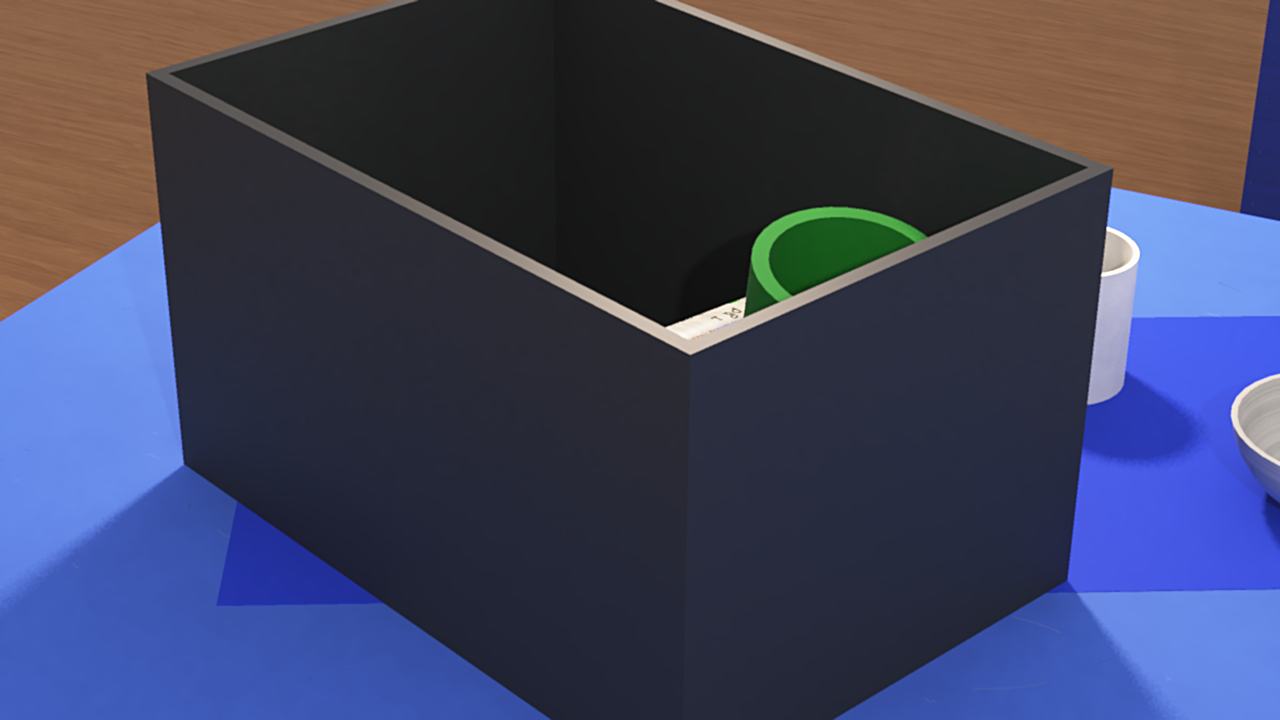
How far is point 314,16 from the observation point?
4.027 m

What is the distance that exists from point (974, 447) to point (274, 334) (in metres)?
0.336

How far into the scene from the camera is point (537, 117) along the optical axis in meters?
1.340

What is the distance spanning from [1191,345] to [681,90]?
349 mm

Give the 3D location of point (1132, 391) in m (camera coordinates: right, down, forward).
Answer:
(0.274, 0.018, 1.342)

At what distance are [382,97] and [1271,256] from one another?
1.906 feet

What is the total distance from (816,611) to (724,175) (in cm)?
30.2

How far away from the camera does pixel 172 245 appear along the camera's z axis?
119.6cm

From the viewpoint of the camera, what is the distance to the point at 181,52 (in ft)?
12.730

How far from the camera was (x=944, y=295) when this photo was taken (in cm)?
101.7

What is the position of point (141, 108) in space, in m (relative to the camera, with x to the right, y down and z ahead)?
(-0.761, -0.384, 3.676)

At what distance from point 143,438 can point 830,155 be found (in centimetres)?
39.9

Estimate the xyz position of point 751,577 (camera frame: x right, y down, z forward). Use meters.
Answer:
(0.046, 0.090, 0.995)

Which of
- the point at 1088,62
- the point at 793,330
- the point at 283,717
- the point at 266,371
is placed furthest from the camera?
the point at 1088,62

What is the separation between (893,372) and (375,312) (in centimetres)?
23.5

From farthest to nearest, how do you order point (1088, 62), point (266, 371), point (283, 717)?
point (1088, 62) > point (266, 371) > point (283, 717)

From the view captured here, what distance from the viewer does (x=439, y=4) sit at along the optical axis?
49.66 inches

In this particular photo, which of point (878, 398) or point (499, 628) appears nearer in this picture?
point (878, 398)

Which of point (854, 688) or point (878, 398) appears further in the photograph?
point (854, 688)

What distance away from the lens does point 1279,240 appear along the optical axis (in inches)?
59.58

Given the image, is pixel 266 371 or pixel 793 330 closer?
pixel 793 330

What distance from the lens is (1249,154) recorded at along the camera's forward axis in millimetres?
2753

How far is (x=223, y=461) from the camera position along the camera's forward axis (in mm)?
1231
